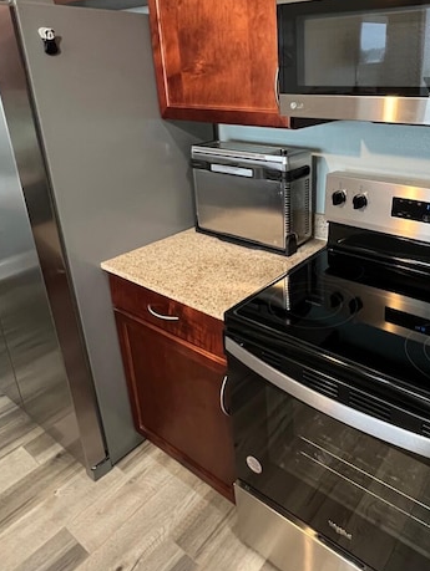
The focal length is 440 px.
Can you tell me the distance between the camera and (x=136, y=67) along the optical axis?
151cm

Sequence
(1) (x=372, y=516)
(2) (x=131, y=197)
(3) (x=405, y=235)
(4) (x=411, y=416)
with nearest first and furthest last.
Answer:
1. (4) (x=411, y=416)
2. (1) (x=372, y=516)
3. (3) (x=405, y=235)
4. (2) (x=131, y=197)

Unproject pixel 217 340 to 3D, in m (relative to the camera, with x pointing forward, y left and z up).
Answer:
(1.35, -0.02, -0.15)

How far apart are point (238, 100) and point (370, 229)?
0.61m

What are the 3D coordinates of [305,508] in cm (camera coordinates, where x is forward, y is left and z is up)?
(128, -26, -60)

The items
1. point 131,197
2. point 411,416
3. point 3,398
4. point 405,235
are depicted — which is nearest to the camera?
point 411,416

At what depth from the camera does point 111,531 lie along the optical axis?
1.77 meters

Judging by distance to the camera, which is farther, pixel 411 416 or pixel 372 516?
pixel 372 516

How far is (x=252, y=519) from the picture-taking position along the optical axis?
1499mm

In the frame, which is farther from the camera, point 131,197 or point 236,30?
point 131,197

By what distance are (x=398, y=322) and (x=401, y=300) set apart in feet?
0.41

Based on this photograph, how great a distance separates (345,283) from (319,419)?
435 mm

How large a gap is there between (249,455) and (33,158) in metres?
1.10

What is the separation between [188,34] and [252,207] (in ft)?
2.02

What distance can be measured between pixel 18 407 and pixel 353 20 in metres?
2.29

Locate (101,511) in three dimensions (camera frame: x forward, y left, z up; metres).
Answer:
(1.85, 0.39, -0.81)

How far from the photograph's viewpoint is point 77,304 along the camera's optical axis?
163 cm

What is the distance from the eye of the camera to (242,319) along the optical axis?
3.86 feet

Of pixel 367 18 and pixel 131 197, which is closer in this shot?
pixel 367 18

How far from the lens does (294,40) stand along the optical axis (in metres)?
1.05

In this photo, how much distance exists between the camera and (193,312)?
1379 mm

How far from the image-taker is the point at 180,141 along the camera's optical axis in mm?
1738

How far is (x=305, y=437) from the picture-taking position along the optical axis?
1.16 meters
